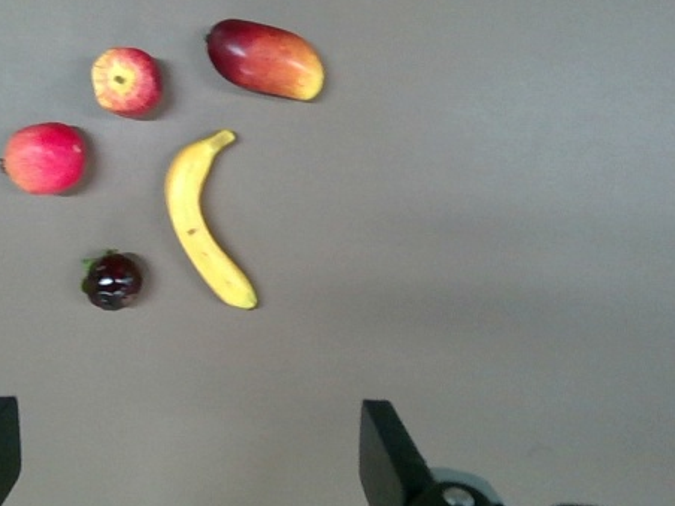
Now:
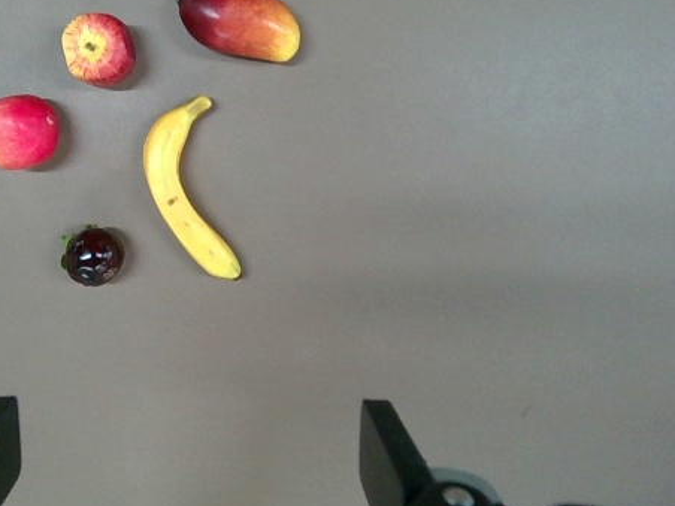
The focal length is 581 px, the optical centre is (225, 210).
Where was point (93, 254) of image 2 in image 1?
[113, 280]
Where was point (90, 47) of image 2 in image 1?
[119, 80]
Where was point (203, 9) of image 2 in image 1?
[230, 47]
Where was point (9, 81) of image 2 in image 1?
[38, 108]
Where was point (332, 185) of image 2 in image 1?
[349, 220]
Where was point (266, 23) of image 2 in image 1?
[291, 63]
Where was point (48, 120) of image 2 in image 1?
[75, 148]
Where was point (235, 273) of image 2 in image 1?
[250, 304]
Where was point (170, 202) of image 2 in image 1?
[190, 232]
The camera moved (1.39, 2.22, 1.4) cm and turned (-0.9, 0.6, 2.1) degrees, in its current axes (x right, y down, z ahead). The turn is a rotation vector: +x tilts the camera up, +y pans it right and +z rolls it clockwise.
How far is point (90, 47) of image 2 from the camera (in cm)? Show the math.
Match in image 1: (119, 80)
Lens distortion: small
Corrected for the turn = (119, 80) rotated by (0.9, -0.6, -2.1) degrees = (107, 74)
Parallax in y = 74 - 47 = 27 px
Pixels from centre = 74 - 210 = -136 px
Depth = (focal length × move down - pixels from centre × move ahead) / parallax = (581 × 2.22 - (-136) × 1.4) / 27 = (1289.82 - (-190.4)) / 27 = 1480.22 / 27 = 54.8 cm
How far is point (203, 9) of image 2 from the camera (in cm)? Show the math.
Match in image 1: (230, 47)
Lens distortion: small
Corrected for the turn = (230, 47) rotated by (0.9, -0.6, -2.1) degrees = (218, 37)
Parallax in y = 37 - 9 = 28 px
Pixels from centre = 37 - 210 = -173 px
Depth = (focal length × move down - pixels from centre × move ahead) / parallax = (581 × 2.22 - (-173) × 1.4) / 28 = (1289.82 - (-242.2)) / 28 = 1532.02 / 28 = 54.7 cm
